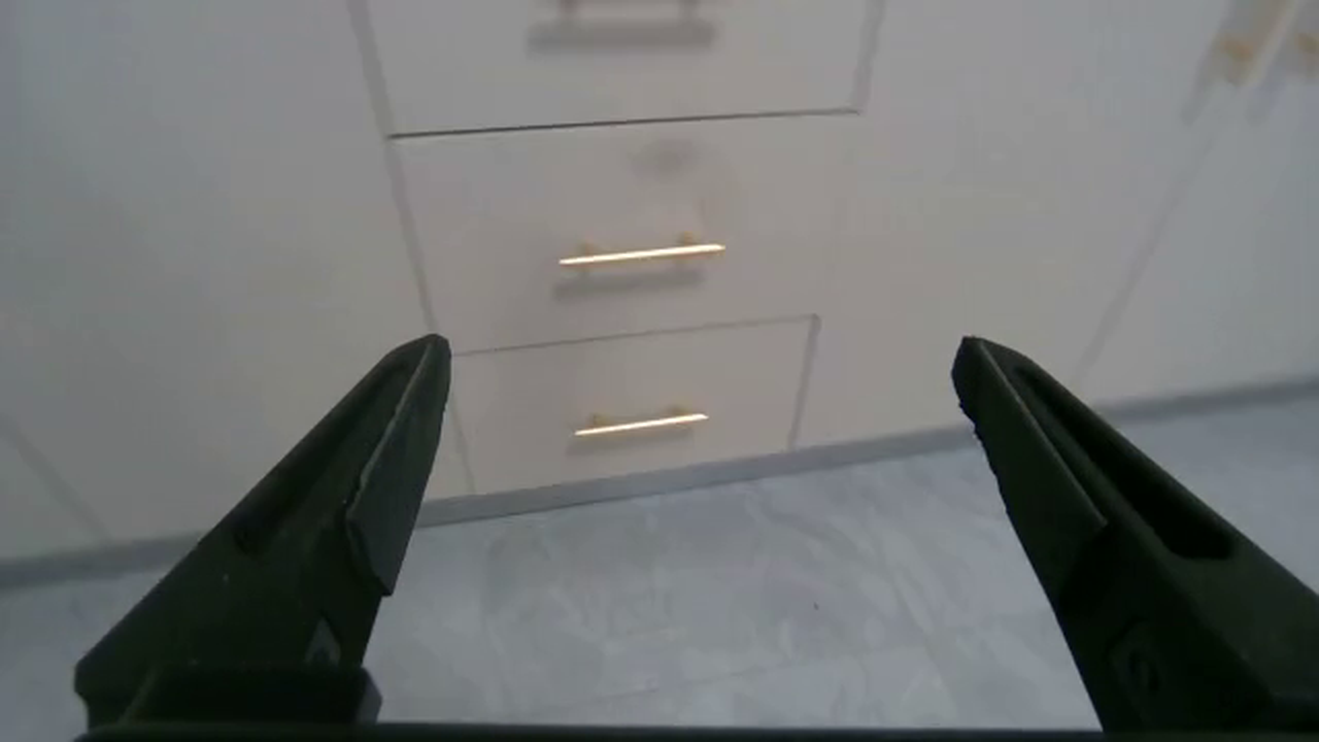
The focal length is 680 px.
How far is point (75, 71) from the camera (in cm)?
47.6
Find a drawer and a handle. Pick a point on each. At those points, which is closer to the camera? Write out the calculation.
Drawer: pixel (532, 392), depth: about 77.4 cm
Handle: pixel (681, 415), depth: about 86.1 cm
Compare the depths: 77.4 < 86.1
Answer: drawer
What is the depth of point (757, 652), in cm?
84.7
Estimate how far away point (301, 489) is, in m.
0.08
